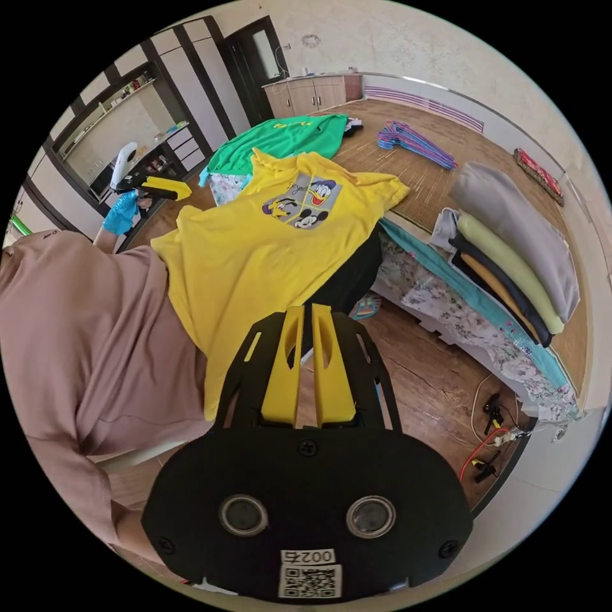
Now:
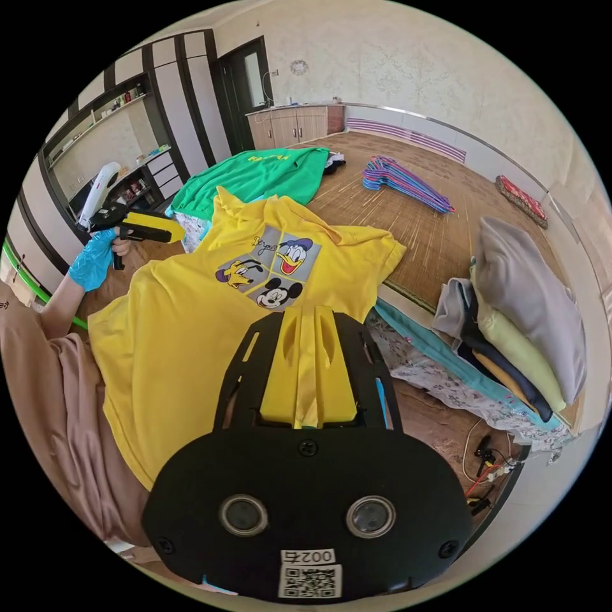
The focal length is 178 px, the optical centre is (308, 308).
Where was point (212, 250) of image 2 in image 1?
[253, 193]
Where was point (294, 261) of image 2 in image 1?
[322, 196]
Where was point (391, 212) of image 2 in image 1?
[401, 165]
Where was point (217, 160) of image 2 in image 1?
[239, 130]
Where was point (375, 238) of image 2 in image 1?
[384, 180]
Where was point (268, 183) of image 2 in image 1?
[296, 144]
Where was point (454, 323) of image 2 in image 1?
[446, 237]
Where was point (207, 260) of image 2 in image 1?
[253, 199]
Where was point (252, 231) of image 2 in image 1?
[287, 178]
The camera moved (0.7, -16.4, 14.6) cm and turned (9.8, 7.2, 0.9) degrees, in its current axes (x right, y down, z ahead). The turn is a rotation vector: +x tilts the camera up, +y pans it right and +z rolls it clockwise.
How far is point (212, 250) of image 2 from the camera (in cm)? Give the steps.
Same point in image 1: (253, 193)
Lens distortion: too large to triangulate
Depth by eye ≈ 48.0 cm
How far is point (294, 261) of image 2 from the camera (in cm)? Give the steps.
Same point in image 1: (322, 196)
Lens distortion: too large to triangulate
Depth by eye ≈ 45.4 cm
